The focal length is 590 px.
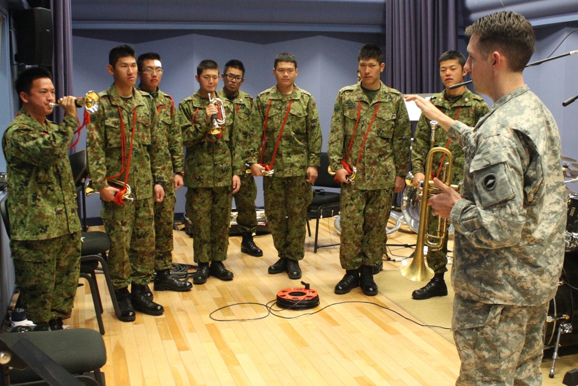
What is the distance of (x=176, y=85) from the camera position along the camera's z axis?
285 inches

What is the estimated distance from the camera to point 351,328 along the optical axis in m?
3.96

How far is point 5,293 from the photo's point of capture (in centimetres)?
388

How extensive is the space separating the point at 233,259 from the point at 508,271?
13.2 feet

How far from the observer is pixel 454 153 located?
4.23 m

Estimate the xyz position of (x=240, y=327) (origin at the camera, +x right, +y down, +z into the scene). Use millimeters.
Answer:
(-324, 907, 3965)

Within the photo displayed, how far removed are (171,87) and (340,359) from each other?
471 centimetres

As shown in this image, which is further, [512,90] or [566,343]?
[566,343]

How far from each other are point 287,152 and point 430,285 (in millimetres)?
1554

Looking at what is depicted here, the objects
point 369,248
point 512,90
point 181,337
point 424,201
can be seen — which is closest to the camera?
point 512,90

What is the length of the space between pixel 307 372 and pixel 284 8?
16.0ft

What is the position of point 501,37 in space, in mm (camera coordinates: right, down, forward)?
(666, -487, 1851)

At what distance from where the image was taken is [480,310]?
196cm

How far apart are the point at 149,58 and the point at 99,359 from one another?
2778 mm

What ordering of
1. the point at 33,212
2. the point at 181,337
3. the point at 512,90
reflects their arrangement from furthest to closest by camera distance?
the point at 181,337
the point at 33,212
the point at 512,90

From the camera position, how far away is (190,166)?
480cm

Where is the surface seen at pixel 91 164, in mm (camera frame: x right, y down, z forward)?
(-1248, -177, 3730)

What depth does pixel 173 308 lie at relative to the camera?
14.2 feet

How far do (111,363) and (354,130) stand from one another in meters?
2.39

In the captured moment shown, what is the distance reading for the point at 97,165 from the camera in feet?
12.3

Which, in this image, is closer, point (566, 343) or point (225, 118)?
point (566, 343)

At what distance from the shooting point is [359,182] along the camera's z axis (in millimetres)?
4449

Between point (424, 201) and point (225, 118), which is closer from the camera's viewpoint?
point (424, 201)
